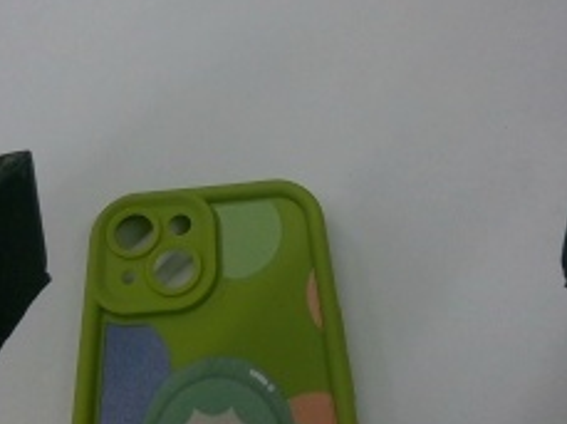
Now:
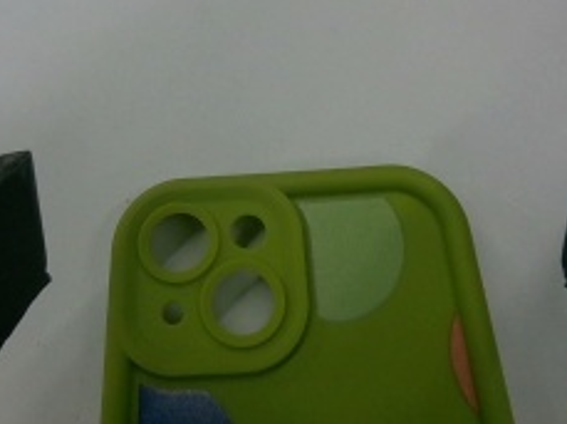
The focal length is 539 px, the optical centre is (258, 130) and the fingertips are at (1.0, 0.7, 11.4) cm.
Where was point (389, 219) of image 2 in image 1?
[273, 214]
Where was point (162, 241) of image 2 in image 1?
[127, 235]
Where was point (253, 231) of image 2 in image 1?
[186, 226]
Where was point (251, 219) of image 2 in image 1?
[183, 217]
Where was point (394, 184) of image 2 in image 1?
[277, 192]
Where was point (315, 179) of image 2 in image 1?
[225, 191]
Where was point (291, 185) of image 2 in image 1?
[209, 195]
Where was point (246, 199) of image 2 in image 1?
[178, 205]
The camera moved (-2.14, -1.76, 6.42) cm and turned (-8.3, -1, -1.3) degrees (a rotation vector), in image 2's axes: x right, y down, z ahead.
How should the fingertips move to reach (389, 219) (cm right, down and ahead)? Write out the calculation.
Match in image 1: (273, 214)
Lens distortion: small
Without the rotation = (273, 214) rotated by (8.3, 1, 1.3) degrees = (281, 136)
Parallax in x = 281 - 389 = -108 px
Pixels from centre = 281 - 258 = 23 px
Depth = (focal length * move right - pixels from centre * move ahead) / parallax = (539 * (-2.14) - 23 * 6.42) / (-108) = (-1153.46 - 147.66) / (-108) = -1301.12 / (-108) = 12.0 cm
Right of the camera = (x - centre x) * depth / focal length = (389 - 258) * 12.0 / 539 = 2.9 cm
Down from the camera = (y - centre y) * depth / focal length = (219 - 130) * 12.0 / 539 = 2.0 cm
Offset = (right, down, depth) - fingertips = (2.9, 2.0, 12.0) - (1.0, 0.7, 11.4) = (1.9, 1.3, 0.6) cm
Would closing now pinch that exact spot? maybe
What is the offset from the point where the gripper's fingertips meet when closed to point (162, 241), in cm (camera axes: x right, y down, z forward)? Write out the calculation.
Match in image 1: (127, 235)
Lens distortion: small
Without the rotation = (127, 235) rotated by (8.3, 1, 1.3) degrees = (138, 153)
Parallax in y = 153 - 241 = -88 px
Pixels from centre = 153 - 130 = 23 px
Depth = (focal length * move down - pixels from centre * move ahead) / parallax = (539 * (-1.76) - 23 * 6.42) / (-88) = (-948.64 - 147.66) / (-88) = -1096.3 / (-88) = 12.5 cm
Right of the camera = (x - centre x) * depth / focal length = (162 - 258) * 12.5 / 539 = -2.2 cm
Down from the camera = (y - centre y) * depth / focal length = (241 - 130) * 12.5 / 539 = 2.6 cm
Offset = (right, down, depth) - fingertips = (-2.2, 2.6, 12.5) - (1.0, 0.7, 11.4) = (-3.2, 1.9, 1.1) cm
Would closing now pinch that exact spot? no
